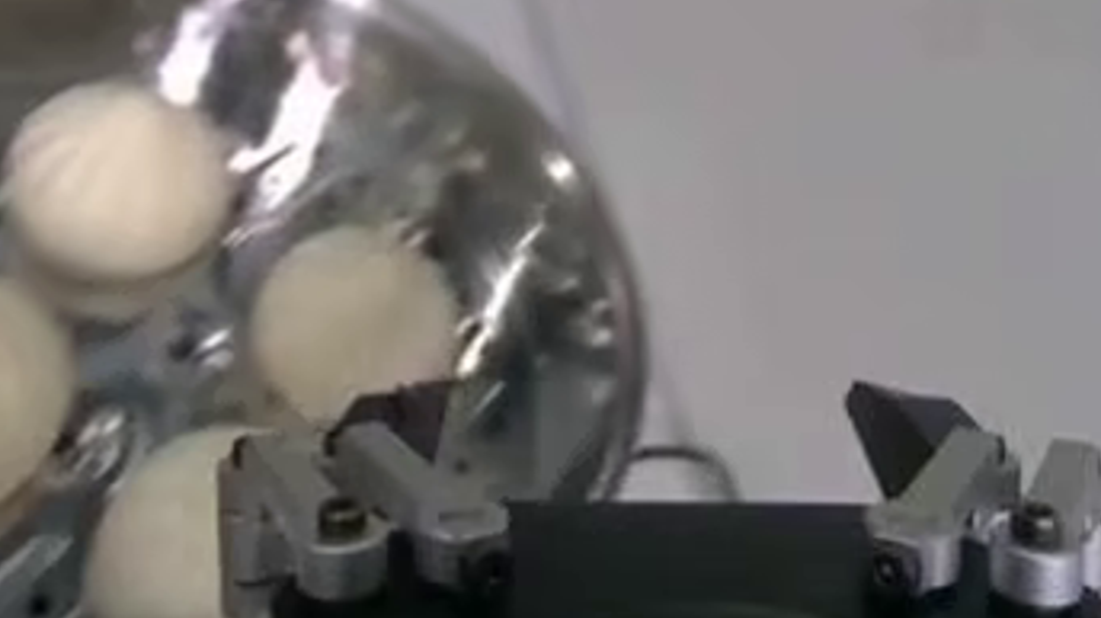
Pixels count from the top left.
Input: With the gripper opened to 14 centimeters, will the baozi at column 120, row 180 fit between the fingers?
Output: yes
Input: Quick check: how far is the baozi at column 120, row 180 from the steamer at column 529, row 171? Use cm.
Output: 15 centimeters
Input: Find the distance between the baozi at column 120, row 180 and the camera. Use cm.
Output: 37 centimeters
